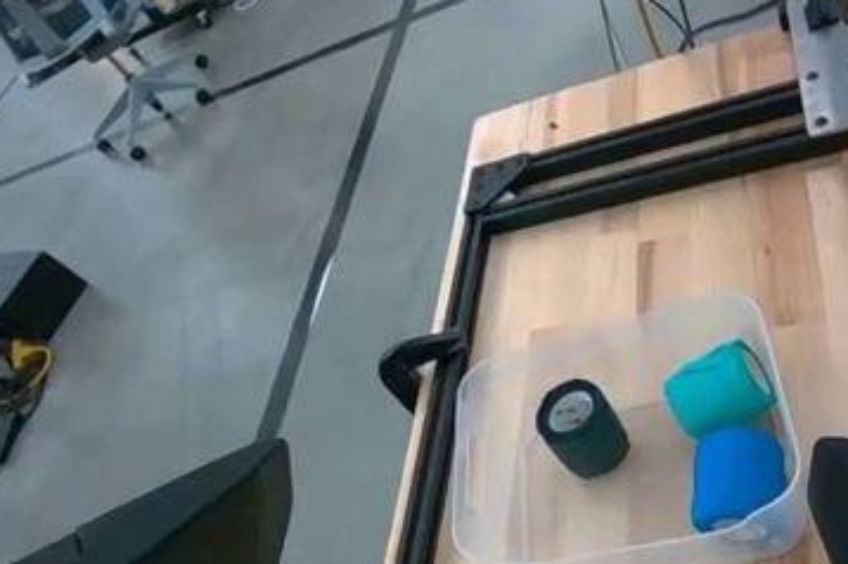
Does moving the dark green roll at pixel (581, 430) a short way to the left in the image take it farther from the teal-green bandage roll at pixel (718, 392)?
[A] no
[B] yes
[B] yes
Would it be wrong to say the teal-green bandage roll at pixel (718, 392) is in the left half of the picture?
[A] no
[B] yes
[B] yes
Suppose a toss meant for the dark green roll at pixel (581, 430) hit the blue roll at pixel (740, 453) instead. Did it go wide to the right or left of the target, as seen by the camera?
[A] left
[B] right
[B] right
